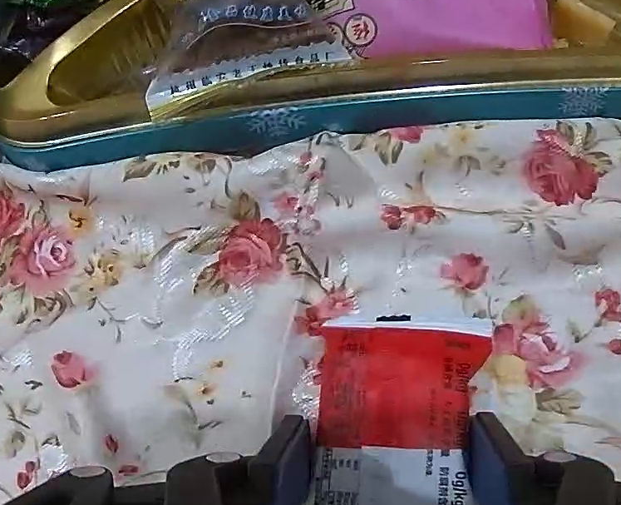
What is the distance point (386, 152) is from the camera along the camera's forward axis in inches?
7.52

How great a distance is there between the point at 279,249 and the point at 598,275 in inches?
3.90

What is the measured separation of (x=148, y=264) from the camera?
0.647ft

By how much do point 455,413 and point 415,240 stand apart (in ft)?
0.18

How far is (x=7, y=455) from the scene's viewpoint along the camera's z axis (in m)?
0.17

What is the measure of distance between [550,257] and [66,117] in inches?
6.43

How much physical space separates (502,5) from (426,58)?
3.4 cm

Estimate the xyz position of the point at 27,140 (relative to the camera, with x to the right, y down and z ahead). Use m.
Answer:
(-0.100, -0.040, 0.201)

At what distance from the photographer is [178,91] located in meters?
0.18

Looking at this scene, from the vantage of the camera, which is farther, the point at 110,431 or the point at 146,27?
the point at 146,27

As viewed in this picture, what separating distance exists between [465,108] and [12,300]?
16.5 centimetres

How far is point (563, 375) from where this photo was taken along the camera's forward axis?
16.4 centimetres

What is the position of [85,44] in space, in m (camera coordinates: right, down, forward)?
(-0.081, -0.073, 0.201)

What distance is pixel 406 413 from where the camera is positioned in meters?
0.16

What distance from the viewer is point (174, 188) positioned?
0.638 ft

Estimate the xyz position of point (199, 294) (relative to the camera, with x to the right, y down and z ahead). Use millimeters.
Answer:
(-34, 13, 190)

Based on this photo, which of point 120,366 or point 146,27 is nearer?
point 120,366

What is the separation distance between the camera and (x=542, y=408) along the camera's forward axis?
0.16 meters

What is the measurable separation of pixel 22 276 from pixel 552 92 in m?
0.19

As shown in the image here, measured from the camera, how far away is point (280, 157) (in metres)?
0.19

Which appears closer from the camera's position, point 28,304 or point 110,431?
point 110,431
